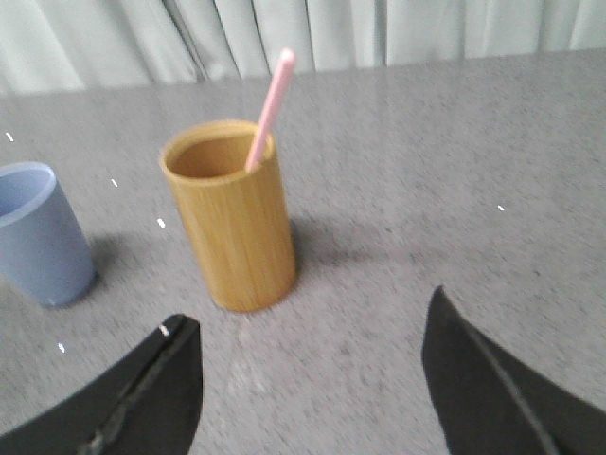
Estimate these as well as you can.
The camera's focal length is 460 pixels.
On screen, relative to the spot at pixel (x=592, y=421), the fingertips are higher.
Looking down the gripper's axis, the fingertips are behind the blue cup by 23.4 cm.
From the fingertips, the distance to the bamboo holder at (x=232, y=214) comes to 20.9 cm.
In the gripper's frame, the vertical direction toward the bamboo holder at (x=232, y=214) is down.
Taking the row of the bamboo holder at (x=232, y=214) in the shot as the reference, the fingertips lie below it.
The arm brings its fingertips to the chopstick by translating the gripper 2.3 cm to the left, 3.3 cm up and 18.2 cm forward.
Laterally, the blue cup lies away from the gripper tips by 20.5 cm to the left.
